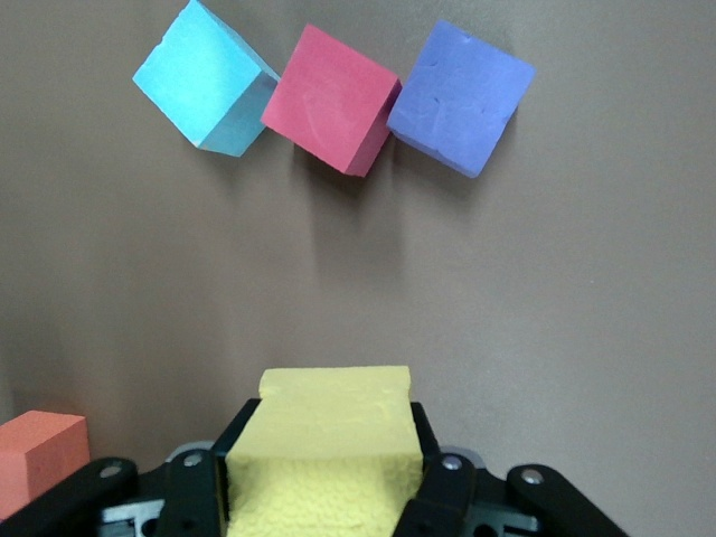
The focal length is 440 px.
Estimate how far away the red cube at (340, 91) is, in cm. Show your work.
Real size ≈ 6.0 cm
Opposite edges: (306, 151), (363, 54)
Size in pixels = √((363 − 306)² + (151 − 54)²) = 113 px
Distance from the camera = focal length × real size ÷ size in pixels = 440 × 6.0 ÷ 113 = 23.4 cm
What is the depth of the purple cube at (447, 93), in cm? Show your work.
Real size ≈ 5.7 cm
Opposite edges: (411, 74), (506, 124)
Size in pixels = √((506 − 411)² + (124 − 74)²) = 107 px
Distance from the camera = focal length × real size ÷ size in pixels = 440 × 5.7 ÷ 107 = 23.4 cm
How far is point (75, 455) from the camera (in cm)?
37.6
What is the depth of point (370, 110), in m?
0.237
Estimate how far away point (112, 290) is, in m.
0.357
